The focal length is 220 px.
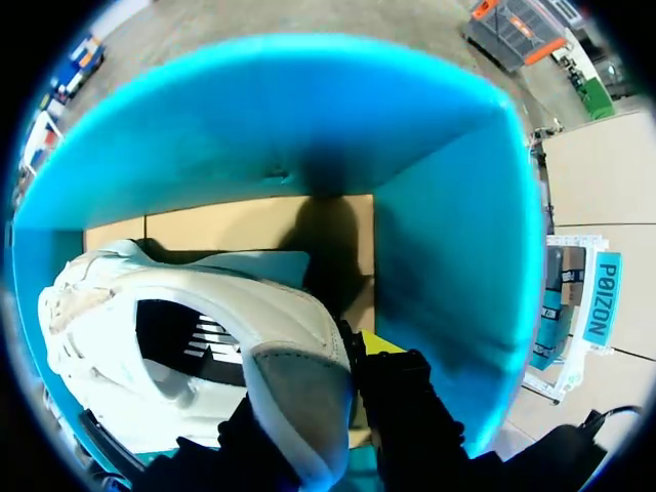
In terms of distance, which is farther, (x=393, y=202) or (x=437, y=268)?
(x=393, y=202)

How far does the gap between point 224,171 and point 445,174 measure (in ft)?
0.329

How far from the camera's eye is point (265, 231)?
6.23 inches

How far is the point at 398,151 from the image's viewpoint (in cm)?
8.4

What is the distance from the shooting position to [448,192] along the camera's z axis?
0.248ft

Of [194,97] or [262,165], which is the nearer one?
[194,97]

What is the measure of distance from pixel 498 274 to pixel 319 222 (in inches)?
5.22

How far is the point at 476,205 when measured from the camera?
0.201ft

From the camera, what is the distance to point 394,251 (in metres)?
0.137

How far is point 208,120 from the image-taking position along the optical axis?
1.81 inches

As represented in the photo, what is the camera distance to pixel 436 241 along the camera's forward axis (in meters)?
0.089

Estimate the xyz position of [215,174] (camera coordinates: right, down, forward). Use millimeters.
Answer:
(-64, -39, 91)

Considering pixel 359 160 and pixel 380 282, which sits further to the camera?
pixel 380 282

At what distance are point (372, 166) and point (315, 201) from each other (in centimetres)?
7.0

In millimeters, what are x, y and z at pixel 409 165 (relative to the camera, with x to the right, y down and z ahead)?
(35, -45, 102)

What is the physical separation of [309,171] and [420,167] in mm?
57

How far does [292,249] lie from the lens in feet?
0.536

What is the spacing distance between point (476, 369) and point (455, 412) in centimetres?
3.0

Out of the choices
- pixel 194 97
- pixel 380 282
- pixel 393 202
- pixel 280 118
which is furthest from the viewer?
pixel 380 282

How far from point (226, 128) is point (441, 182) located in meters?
0.083

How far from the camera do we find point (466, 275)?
69mm

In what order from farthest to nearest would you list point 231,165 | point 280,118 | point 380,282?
1. point 380,282
2. point 231,165
3. point 280,118

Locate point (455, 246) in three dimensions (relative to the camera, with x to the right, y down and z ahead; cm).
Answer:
(4.4, -0.2, 7.5)
